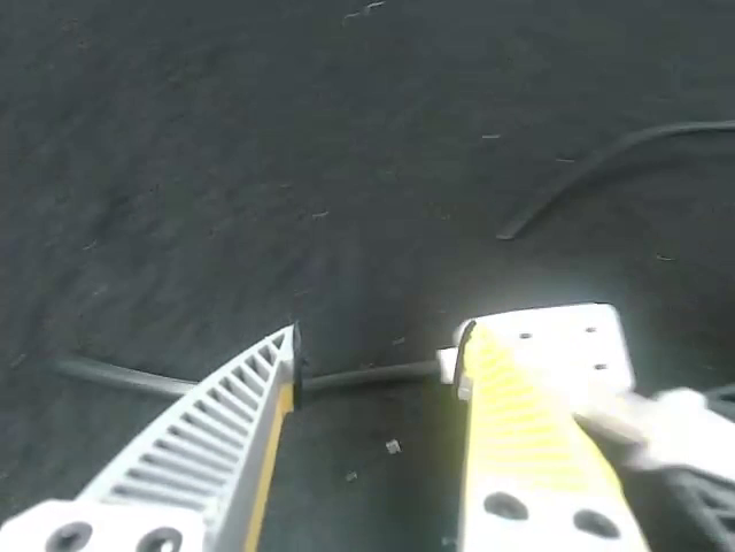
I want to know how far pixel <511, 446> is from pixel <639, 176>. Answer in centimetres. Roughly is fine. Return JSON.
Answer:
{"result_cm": 18}
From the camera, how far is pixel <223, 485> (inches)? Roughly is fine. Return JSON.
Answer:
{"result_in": 3}
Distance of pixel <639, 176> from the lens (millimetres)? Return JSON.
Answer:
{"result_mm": 230}
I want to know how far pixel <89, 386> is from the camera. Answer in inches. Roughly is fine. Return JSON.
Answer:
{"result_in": 7}
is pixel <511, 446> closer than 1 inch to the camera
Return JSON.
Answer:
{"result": false}
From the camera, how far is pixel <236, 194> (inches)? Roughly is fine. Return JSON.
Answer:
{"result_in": 9}
